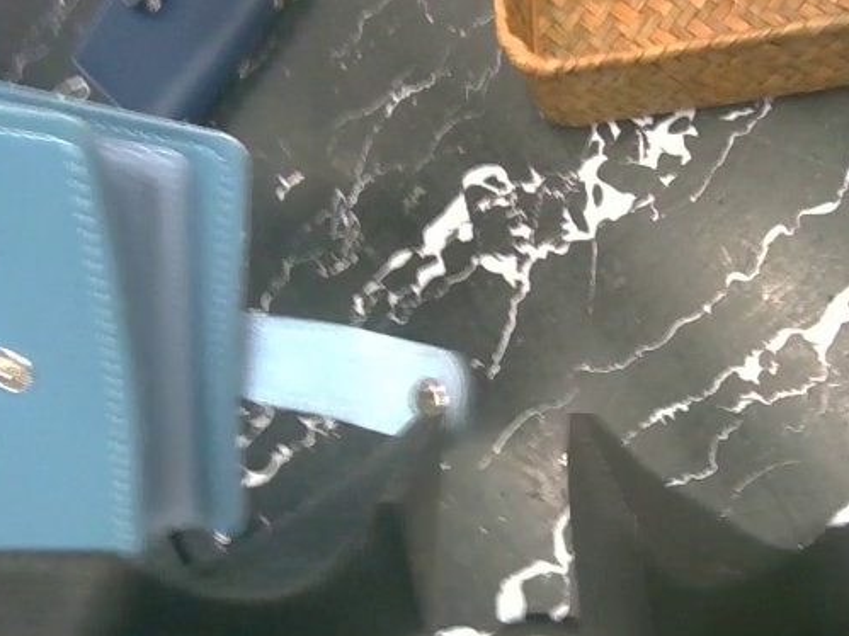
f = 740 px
With the gripper at the image centre, which of its sides is more likely to bump the wicker basket @ (664, 11), left or right?

Right

Which half of the picture would contain the part of the wicker basket @ (664, 11), left or right, after a flip that keeps the left and right edges where they are?

Right

